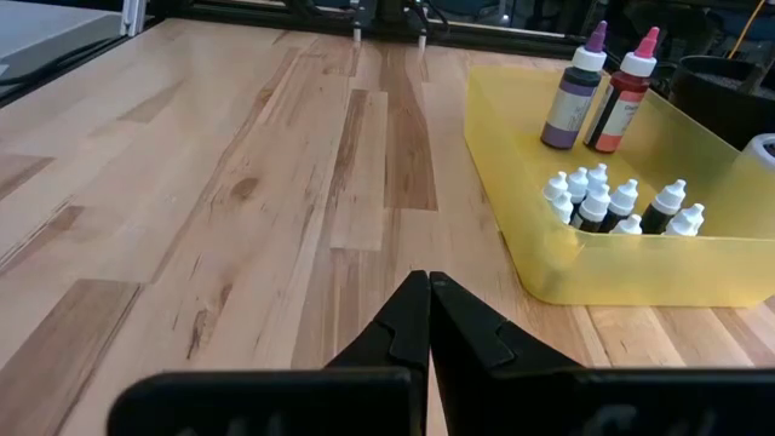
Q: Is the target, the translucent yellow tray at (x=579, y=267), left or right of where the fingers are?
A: right
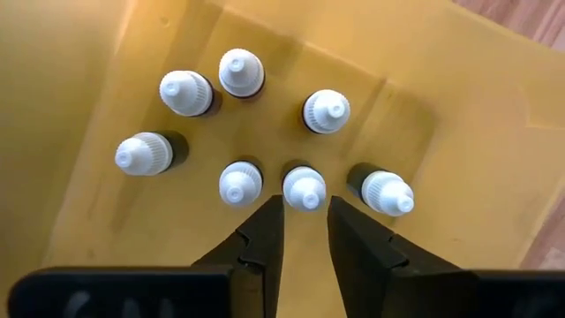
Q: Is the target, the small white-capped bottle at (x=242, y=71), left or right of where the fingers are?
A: left
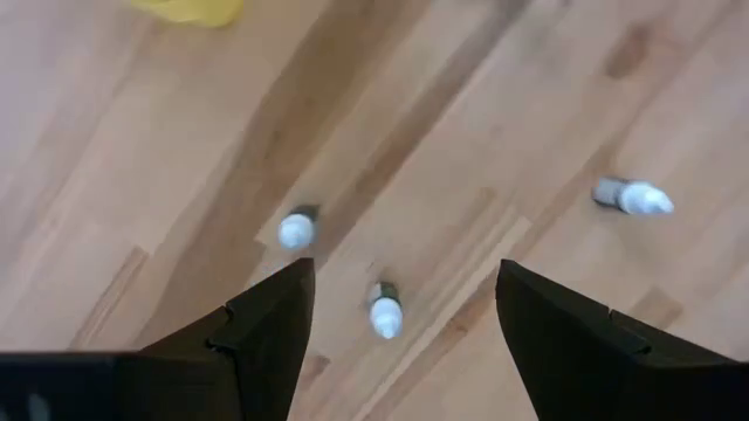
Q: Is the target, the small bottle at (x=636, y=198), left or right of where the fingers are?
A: right
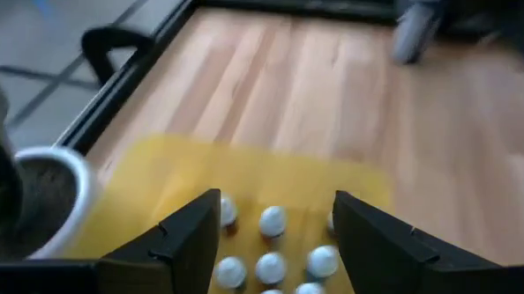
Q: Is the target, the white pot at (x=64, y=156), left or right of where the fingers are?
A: left
